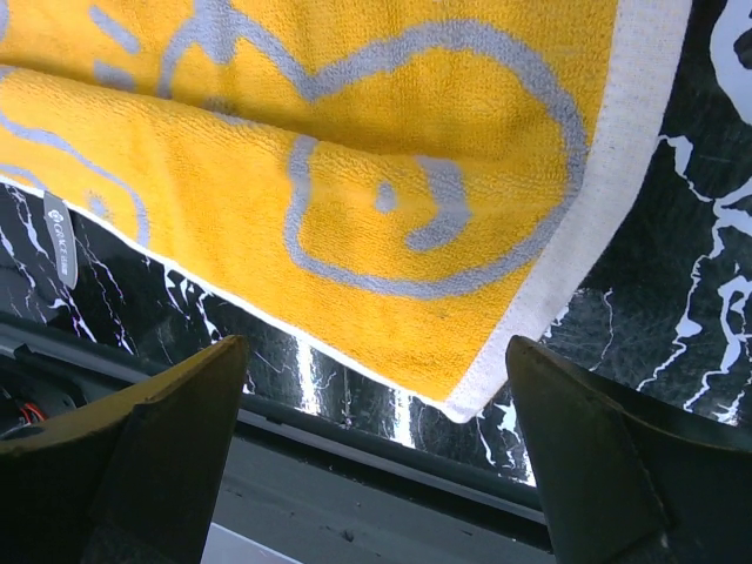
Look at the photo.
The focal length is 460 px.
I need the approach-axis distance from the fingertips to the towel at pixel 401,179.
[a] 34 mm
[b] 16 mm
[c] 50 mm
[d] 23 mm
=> a
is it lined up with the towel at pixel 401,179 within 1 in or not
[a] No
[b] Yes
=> a
